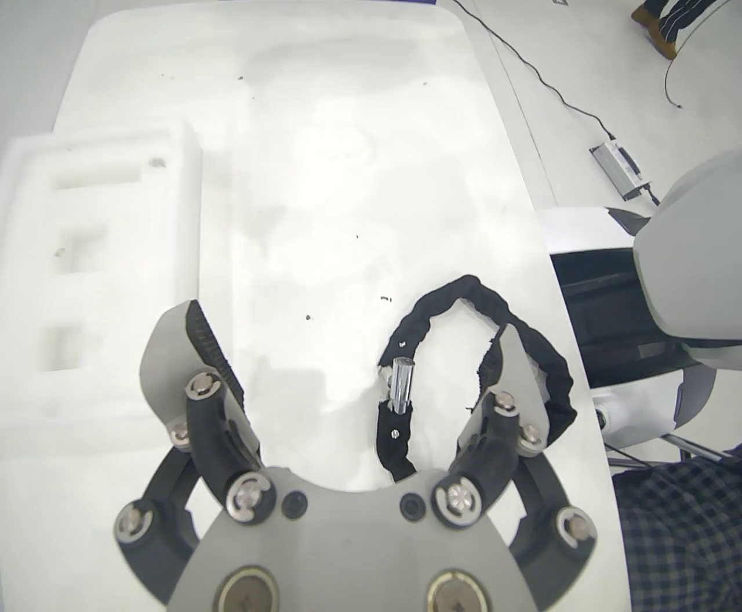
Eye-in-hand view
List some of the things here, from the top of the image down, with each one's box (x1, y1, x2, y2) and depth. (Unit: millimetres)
- white foam block: [0, 122, 201, 426]; 257 mm
- silver power adapter: [590, 140, 649, 201]; 1129 mm

